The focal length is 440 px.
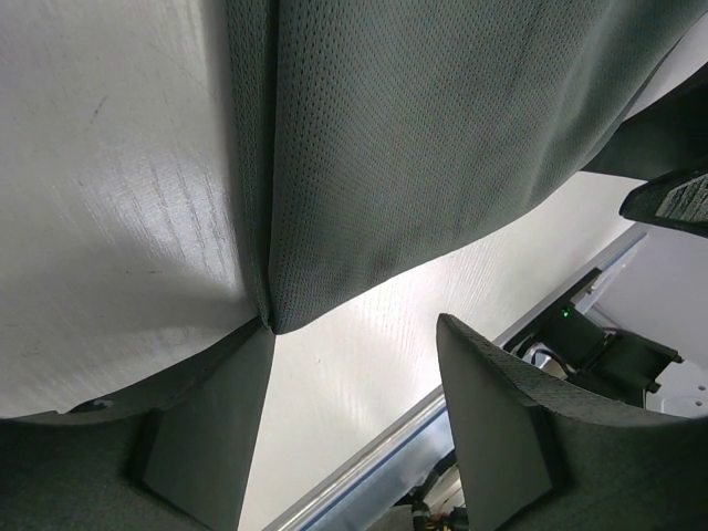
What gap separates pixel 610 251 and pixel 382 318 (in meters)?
0.500

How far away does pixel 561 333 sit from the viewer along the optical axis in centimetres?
54.6

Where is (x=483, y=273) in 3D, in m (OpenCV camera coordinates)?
(0.085, -0.005, 0.270)

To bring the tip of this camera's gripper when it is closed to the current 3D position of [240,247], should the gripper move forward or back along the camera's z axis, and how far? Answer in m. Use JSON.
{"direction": "back", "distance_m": 0.032}

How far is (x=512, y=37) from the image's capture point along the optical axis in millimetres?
102

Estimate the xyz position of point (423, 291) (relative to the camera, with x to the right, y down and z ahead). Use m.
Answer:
(0.039, 0.005, 0.225)

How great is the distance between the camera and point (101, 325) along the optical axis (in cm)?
10.5

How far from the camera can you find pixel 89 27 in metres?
0.064

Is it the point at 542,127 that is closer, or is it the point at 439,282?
the point at 542,127

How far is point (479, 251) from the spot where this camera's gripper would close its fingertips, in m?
0.121

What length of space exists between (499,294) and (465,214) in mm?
192

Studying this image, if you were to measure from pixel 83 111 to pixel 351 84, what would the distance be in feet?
0.155

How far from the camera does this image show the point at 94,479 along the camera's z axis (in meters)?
0.055

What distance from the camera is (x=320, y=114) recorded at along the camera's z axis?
0.086 metres

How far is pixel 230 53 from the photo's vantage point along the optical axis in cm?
7.7

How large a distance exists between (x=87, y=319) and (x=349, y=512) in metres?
0.523

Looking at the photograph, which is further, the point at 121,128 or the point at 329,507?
the point at 329,507

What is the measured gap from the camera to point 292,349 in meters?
0.177

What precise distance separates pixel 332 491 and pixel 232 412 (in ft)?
1.127

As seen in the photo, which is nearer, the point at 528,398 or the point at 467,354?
the point at 528,398

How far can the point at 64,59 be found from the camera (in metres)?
0.065

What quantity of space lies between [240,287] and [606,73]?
15.0cm

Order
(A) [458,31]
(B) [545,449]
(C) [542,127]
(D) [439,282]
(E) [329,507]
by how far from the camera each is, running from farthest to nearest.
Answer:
(E) [329,507] → (D) [439,282] → (C) [542,127] → (A) [458,31] → (B) [545,449]

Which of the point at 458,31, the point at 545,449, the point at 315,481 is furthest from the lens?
the point at 315,481

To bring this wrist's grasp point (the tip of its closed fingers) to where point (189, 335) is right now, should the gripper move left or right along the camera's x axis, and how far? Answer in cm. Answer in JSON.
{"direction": "left", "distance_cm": 4.5}

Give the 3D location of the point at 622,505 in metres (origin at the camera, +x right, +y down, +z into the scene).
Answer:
(0.032, 0.026, 0.050)

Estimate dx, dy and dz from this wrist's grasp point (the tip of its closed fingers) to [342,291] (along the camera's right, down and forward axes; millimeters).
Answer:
(0, -14, 1)
